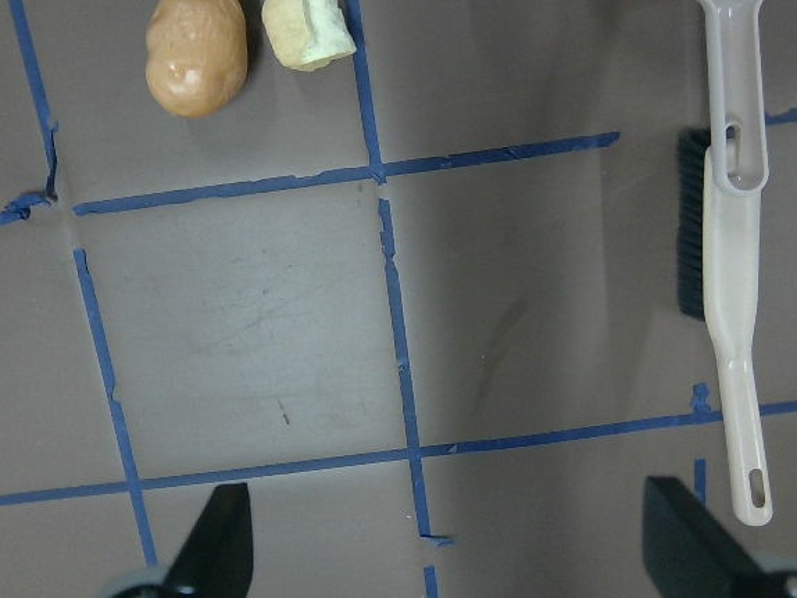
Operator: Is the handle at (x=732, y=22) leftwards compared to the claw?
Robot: no
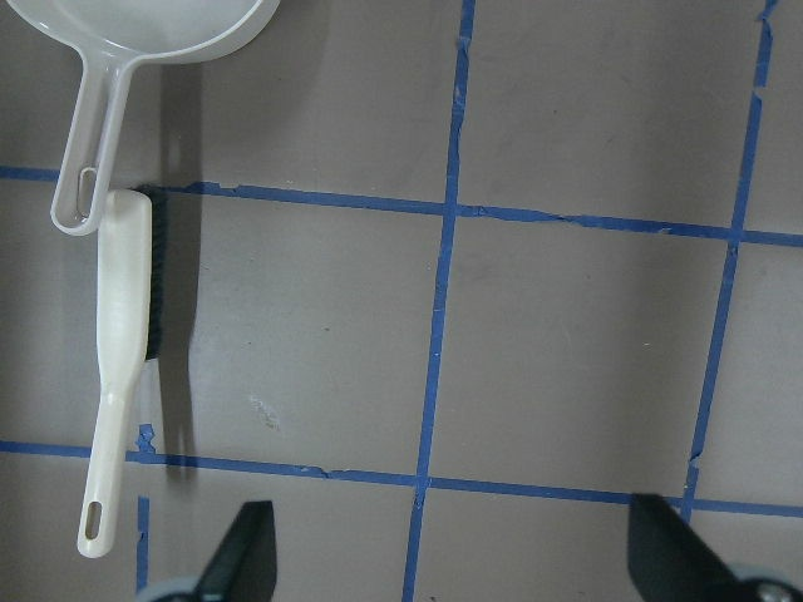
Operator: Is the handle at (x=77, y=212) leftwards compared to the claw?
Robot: yes
